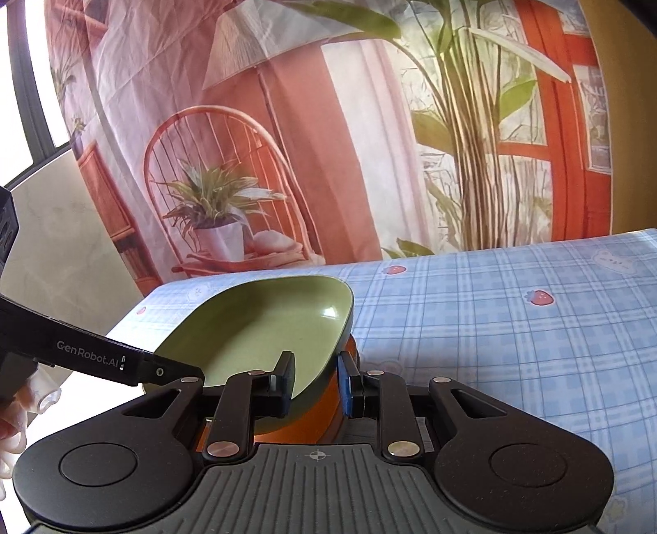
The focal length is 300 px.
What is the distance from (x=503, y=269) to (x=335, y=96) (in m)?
0.326

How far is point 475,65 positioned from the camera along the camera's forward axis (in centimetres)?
27.6

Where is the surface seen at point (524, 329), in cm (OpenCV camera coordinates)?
(18.7, 3.7, 22.6)

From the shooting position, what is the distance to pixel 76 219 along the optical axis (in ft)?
2.870

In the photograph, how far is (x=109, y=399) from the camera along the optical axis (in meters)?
0.338

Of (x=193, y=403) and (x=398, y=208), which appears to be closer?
(x=193, y=403)

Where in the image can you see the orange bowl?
[329,407]

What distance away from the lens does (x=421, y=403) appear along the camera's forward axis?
0.273 ft

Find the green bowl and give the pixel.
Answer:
[267,325]

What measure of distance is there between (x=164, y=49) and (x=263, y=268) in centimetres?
51.5

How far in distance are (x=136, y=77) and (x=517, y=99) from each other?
2.328ft

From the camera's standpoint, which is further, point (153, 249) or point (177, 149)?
point (153, 249)

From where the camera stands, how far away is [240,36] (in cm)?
36.0

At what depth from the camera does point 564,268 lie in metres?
0.264

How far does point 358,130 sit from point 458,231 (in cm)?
21.6

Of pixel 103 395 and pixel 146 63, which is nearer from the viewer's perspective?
pixel 103 395

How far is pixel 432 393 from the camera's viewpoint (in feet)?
0.268

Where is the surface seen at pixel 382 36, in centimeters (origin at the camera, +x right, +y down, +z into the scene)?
(9.2, -33.6, 30.5)

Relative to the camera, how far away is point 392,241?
1.640 ft
